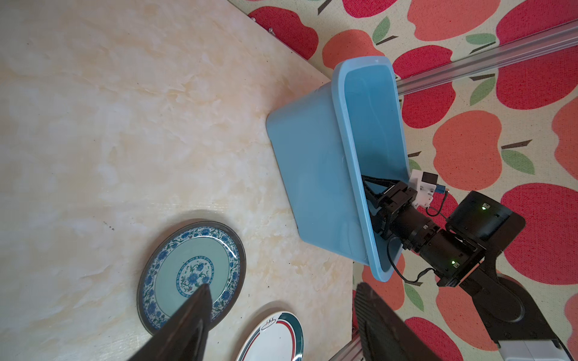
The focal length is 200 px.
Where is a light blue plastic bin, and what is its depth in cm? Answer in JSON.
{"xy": [336, 134], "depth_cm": 28.5}
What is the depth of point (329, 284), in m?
0.540
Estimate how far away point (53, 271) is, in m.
0.206
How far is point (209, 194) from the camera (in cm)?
32.1
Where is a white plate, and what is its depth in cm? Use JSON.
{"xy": [274, 342], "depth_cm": 39.7}
